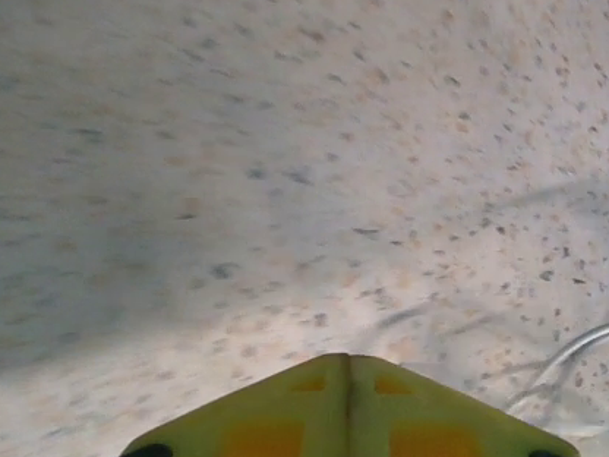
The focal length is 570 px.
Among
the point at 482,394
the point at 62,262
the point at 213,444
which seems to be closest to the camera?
the point at 213,444

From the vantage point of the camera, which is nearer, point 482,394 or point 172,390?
point 172,390

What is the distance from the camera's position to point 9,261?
0.442 ft

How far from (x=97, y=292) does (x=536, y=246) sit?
123 millimetres

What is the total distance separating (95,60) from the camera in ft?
0.451

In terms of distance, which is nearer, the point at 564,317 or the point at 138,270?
the point at 138,270

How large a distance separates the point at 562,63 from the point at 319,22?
0.079m

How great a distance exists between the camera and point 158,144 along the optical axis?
14.2 cm

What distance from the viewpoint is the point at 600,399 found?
0.576ft

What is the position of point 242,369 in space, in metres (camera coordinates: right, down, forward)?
(-0.015, 0.035, 0.148)

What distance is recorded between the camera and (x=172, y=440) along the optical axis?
0.068m

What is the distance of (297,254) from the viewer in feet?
0.495

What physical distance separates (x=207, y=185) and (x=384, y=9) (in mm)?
70

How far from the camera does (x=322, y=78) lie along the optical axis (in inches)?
5.96

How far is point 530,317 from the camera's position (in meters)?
0.169

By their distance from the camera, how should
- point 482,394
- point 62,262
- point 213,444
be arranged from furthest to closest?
point 482,394
point 62,262
point 213,444

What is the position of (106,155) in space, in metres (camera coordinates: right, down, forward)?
(-0.047, -0.018, 0.139)

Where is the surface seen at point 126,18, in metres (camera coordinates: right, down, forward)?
(-0.044, -0.052, 0.139)

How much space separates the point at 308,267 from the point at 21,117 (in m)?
0.078

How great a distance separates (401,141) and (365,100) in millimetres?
15

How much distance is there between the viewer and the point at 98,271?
139 mm

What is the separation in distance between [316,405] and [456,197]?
0.101m

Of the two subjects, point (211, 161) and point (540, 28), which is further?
point (540, 28)
